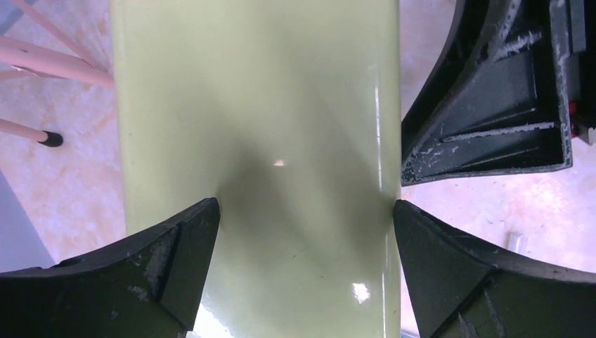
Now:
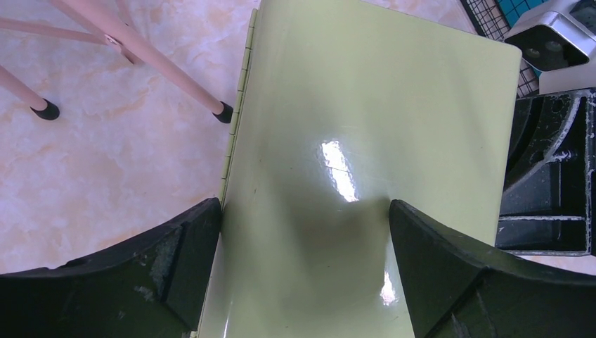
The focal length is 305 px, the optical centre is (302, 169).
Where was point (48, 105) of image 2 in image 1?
[49, 135]
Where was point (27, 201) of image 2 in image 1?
[65, 214]
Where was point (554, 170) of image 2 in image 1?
moved
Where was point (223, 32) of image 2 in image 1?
hidden
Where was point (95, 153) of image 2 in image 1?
[97, 164]
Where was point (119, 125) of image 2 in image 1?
[106, 135]
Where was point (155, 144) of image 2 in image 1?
hidden
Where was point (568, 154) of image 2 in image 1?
moved
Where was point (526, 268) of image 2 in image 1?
on the gripper
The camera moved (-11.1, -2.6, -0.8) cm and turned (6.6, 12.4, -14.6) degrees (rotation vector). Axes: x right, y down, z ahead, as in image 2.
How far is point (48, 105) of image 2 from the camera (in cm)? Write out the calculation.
Match in image 1: (49, 135)
Lens distortion: small
Corrected for the turn = (49, 135) rotated by (-6.6, -12.4, 14.6) degrees = (-63, 80)
Disparity in x = -63 - 48 = -111 px
Pixels from centre = -63 - 302 = -365 px
Depth = (focal length * move right - pixels from centre * move ahead) / disparity = (305 * (-11.1) - (-365) * (-0.8)) / (-111) = (-3385.5 - 292) / (-111) = -3677.5 / (-111) = 33.1 cm
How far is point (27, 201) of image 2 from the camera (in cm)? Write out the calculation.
Match in image 1: (65, 214)
Lens distortion: small
Corrected for the turn = (65, 214) rotated by (-6.6, -12.4, 14.6) degrees = (-79, 178)
Disparity in x = -79 - 27 = -106 px
Pixels from centre = -79 - 302 = -381 px
Depth = (focal length * move right - pixels from centre * move ahead) / disparity = (305 * (-11.1) - (-381) * (-0.8)) / (-106) = (-3385.5 - 304.8) / (-106) = -3690.3 / (-106) = 34.8 cm
